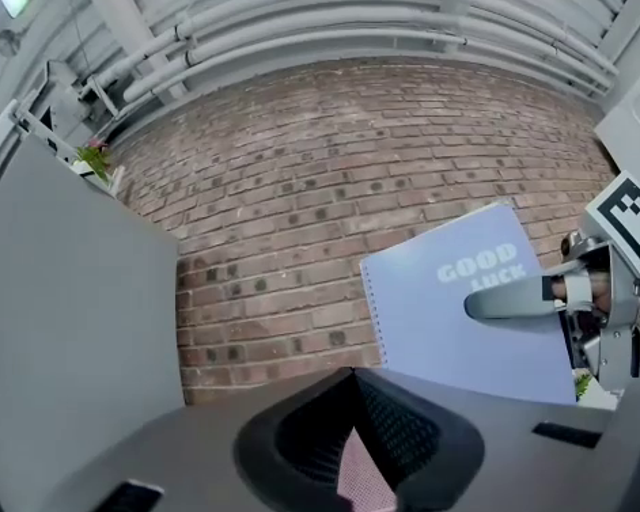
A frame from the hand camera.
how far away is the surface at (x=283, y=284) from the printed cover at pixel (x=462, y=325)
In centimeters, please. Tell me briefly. Close to 46.9 cm.
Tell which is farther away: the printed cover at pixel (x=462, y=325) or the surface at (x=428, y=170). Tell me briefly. The surface at (x=428, y=170), I'd say.
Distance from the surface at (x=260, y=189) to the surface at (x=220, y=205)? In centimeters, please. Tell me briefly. Roughly 15.1 cm.
